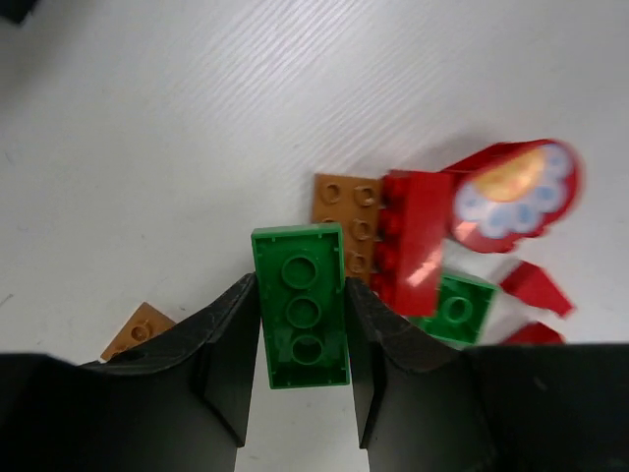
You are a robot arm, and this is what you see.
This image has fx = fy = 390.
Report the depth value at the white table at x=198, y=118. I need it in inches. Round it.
7 inches
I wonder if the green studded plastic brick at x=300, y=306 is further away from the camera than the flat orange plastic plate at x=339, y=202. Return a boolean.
False
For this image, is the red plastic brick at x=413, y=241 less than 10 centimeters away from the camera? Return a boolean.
False
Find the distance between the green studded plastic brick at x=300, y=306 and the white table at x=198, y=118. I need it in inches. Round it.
4 inches
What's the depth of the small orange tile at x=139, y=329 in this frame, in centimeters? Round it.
19 centimeters
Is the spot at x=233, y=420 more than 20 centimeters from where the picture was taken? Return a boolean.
False
